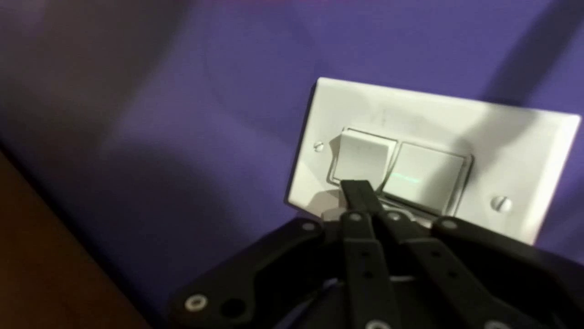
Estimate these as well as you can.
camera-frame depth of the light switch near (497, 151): 13.4 cm
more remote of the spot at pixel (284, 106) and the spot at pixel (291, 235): the spot at pixel (284, 106)
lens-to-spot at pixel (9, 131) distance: 65.0 cm
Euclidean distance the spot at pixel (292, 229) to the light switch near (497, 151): 8.8 cm
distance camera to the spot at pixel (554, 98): 12.8 cm
